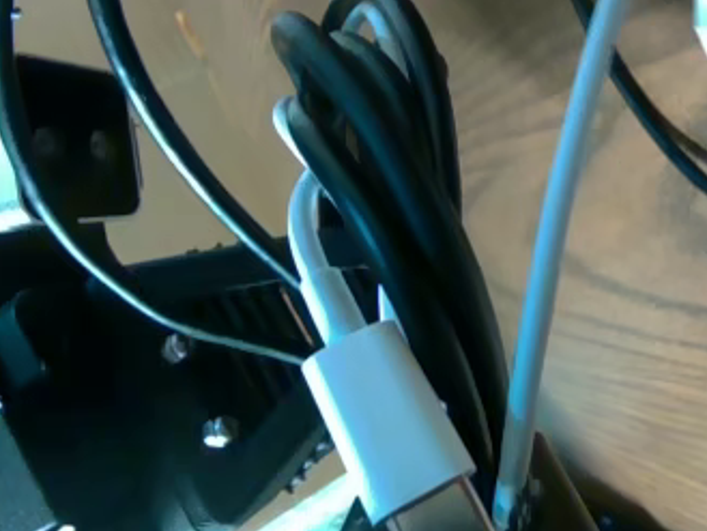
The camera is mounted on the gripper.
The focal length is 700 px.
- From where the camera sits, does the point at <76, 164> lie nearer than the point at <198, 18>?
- Yes
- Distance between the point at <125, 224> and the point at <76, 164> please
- 0.795 m
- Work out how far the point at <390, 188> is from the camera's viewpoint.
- 0.094 m
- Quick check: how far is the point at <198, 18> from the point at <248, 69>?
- 0.185 m
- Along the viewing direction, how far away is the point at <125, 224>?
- 0.952 m
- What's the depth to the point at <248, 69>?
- 0.751 m
